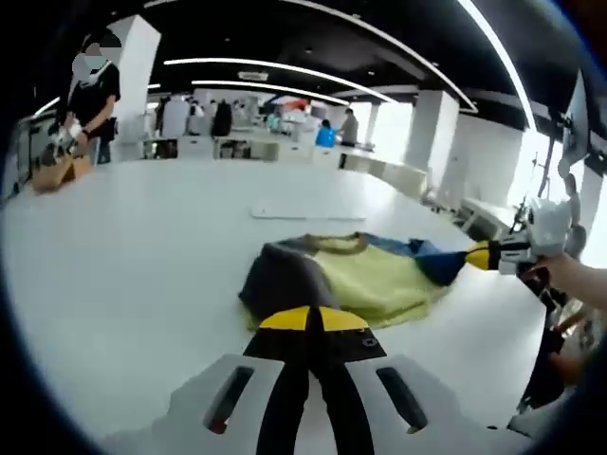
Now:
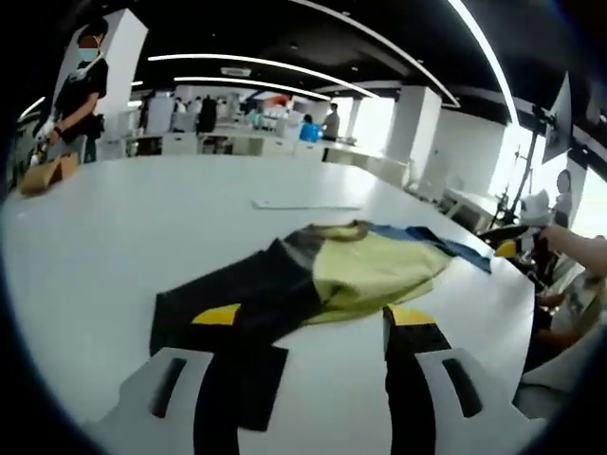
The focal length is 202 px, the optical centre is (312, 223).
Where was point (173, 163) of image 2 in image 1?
[181, 167]
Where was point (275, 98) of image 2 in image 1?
[294, 102]
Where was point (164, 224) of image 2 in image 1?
[163, 229]
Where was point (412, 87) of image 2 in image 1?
[429, 92]
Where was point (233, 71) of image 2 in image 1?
[250, 75]
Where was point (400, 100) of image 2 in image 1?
[418, 105]
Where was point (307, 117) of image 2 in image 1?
[325, 121]
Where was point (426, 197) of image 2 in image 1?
[443, 207]
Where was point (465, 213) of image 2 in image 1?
[481, 225]
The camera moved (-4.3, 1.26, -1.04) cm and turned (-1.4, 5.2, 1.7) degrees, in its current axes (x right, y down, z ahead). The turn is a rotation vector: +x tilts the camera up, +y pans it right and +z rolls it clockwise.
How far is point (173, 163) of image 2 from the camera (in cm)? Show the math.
Match in image 1: (181, 167)
Lens distortion: too large to triangulate
Depth ≈ 62.4 cm
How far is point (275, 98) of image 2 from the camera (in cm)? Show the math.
Match in image 1: (294, 102)
Lens distortion: too large to triangulate
Depth ≈ 531.2 cm
